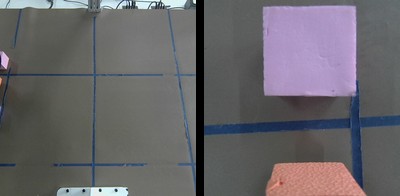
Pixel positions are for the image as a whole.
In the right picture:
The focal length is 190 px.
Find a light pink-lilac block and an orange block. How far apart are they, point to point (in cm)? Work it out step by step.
Light pink-lilac block: at (310, 51), depth ≈ 12.7 cm
Orange block: at (313, 180), depth ≈ 12.5 cm
Difference in the image plane ≈ 8.5 cm
Depth difference = 12.7 - 12.5 = 0.2 cm
Straight-line distance = √(difference in the image plane² + depth difference²) = √(8.5² + 0.2²) = 8.5 cm
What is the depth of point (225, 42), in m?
0.187
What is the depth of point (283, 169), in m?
0.145
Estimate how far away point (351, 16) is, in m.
0.126
